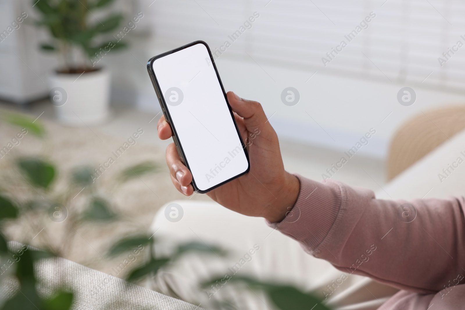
- far object the white flower pot located at [81, 97] vs the smartphone located at [198, 114]: The white flower pot
- far object the surface at [130, 16] vs the sleeve cuff located at [311, 213]: The surface at [130, 16]
- far object the surface at [255, 233] vs the surface at [327, 151]: The surface at [327, 151]
- the surface at [464, 58] z distance from camera: 1.58 m
- point-to-point distance the sleeve cuff located at [311, 213]–the smartphone located at [198, 114]: 0.16 m
- distance the surface at [255, 233] to the white flower pot located at [81, 97]: 1.32 m
